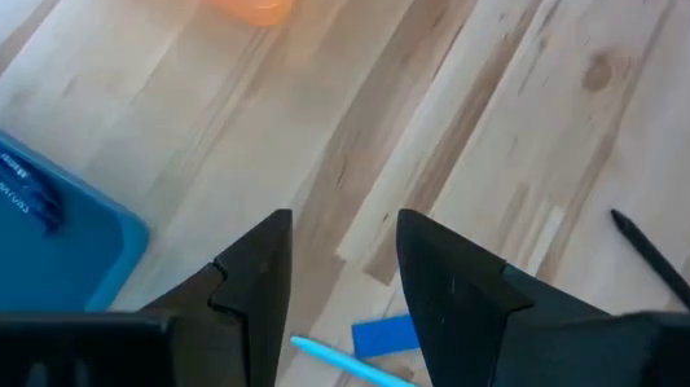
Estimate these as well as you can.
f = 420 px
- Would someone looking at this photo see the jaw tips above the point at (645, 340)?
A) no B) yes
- B) yes
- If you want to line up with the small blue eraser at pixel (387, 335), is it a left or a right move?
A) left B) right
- B) right
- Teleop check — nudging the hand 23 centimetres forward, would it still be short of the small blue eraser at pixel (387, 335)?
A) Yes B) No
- B) No
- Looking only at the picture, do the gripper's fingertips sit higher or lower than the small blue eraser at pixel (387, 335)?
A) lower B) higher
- B) higher
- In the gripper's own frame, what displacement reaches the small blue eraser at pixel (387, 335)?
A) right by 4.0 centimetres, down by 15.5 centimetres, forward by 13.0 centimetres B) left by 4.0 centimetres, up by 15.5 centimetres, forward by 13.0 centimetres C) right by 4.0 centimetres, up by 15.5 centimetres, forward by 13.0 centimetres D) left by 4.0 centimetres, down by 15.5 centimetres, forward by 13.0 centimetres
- A) right by 4.0 centimetres, down by 15.5 centimetres, forward by 13.0 centimetres
